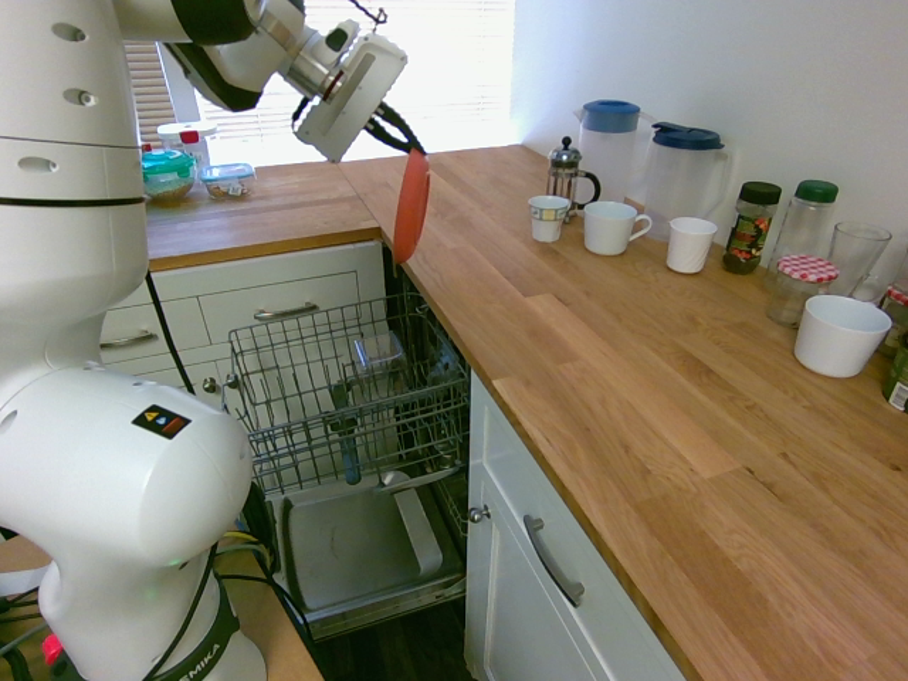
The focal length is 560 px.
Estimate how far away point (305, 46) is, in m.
0.794
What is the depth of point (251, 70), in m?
0.714
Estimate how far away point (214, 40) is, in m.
0.386
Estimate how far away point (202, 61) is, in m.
0.608
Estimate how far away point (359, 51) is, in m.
0.807
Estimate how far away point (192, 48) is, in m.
0.580
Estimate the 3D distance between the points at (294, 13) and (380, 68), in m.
0.145
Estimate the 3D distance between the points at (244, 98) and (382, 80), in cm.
20.7
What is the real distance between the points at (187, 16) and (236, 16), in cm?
3.0
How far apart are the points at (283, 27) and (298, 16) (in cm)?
2.8
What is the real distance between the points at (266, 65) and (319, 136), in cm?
15.8
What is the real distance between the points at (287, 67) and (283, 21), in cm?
9.9
